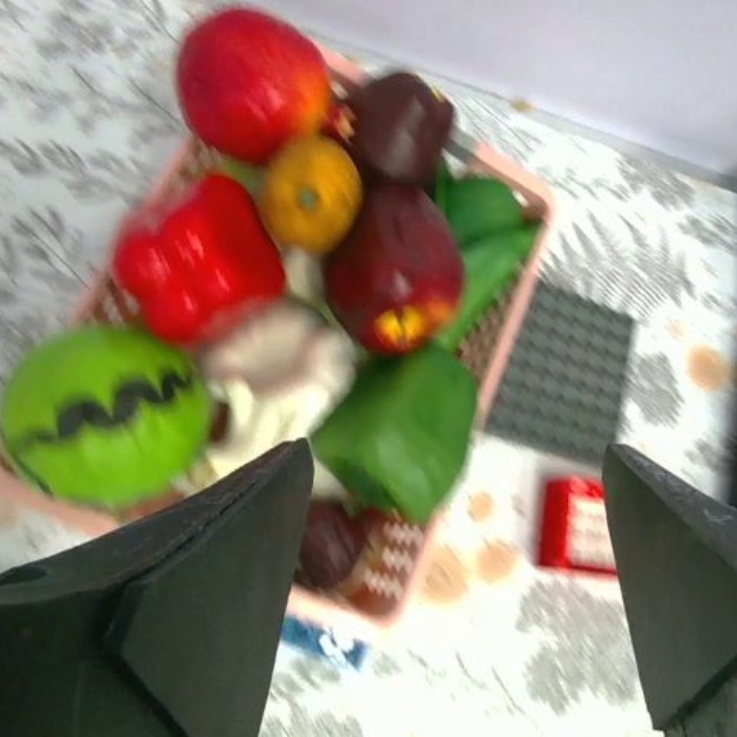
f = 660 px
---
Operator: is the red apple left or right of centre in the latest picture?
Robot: left
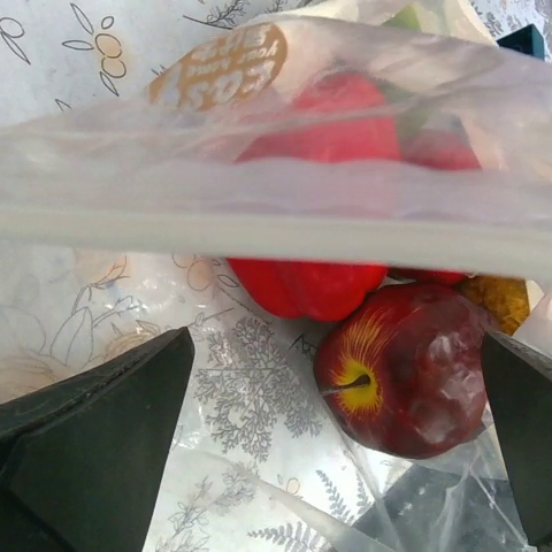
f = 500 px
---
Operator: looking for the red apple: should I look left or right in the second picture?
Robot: right
